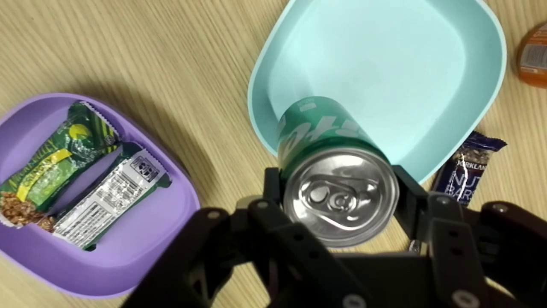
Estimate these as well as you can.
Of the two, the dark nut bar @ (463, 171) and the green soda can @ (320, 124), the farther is the dark nut bar.
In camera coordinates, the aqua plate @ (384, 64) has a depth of 27.1 centimeters.
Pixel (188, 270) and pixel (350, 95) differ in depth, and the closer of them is pixel (188, 270).
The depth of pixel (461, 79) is 27.8 centimeters.
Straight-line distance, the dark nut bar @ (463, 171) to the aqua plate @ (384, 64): 12.7 centimeters.
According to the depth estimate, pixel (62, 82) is 26.6 centimeters from the camera.
